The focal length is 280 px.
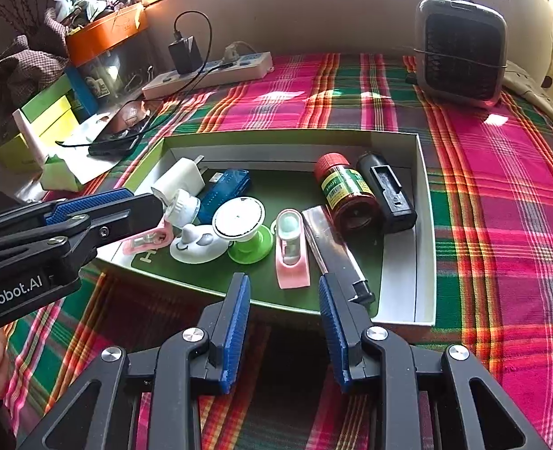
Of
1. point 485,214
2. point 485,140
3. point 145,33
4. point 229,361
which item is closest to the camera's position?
point 229,361

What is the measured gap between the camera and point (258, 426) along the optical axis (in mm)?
121

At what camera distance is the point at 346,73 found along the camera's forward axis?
36.8cm

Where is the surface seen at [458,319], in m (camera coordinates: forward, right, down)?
(0.132, 0.108, 0.058)

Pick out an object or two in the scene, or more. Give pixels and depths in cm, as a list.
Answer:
- blue USB stick (227, 189): 21.6 cm
- white panda-face dome (198, 246): 17.6 cm
- silver lighter (335, 252): 16.6 cm
- open cardboard box (426, 225): 14.8 cm
- red-capped brown bottle (346, 194): 16.4 cm
- small grey heater (461, 50): 21.5 cm

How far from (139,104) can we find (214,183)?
0.311 metres

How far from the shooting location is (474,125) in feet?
0.792

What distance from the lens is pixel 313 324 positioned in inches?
5.22

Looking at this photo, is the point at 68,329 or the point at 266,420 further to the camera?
the point at 68,329

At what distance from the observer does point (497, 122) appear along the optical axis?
23.9cm

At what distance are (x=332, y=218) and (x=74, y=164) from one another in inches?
12.75

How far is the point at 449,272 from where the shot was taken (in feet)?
0.497

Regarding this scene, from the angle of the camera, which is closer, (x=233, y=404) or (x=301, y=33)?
(x=233, y=404)

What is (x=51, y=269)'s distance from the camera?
0.067 meters

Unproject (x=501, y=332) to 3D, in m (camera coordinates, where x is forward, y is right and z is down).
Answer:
(0.116, 0.135, 0.068)

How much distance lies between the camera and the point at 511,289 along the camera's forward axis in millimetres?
131

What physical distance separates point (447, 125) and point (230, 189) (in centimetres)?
23.8

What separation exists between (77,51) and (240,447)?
28.55 inches
